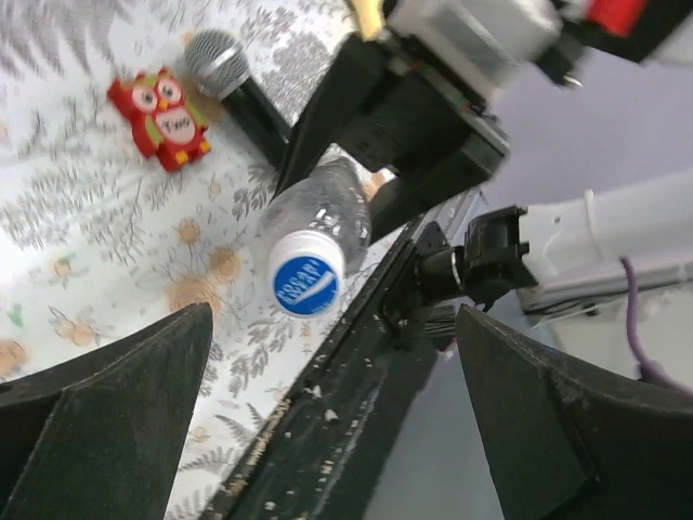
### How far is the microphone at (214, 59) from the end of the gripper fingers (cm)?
26.5 cm

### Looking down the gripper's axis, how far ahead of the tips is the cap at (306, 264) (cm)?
1.8 cm

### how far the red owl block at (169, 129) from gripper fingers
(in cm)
23.2 cm

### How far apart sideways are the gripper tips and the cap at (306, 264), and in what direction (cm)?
1.0 cm left

